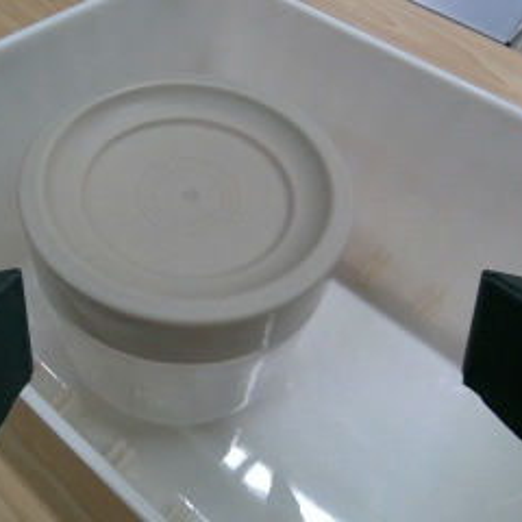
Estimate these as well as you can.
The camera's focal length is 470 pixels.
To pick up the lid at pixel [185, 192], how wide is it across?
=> 7.4 cm
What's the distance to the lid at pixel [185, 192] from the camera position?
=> 11.7 cm
